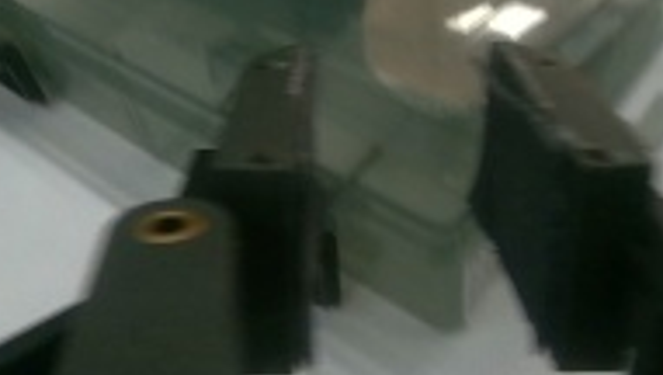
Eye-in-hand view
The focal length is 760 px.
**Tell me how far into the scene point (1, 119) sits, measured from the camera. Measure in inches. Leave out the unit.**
9

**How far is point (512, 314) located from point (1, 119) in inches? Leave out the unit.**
6

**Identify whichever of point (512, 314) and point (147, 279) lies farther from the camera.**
point (512, 314)

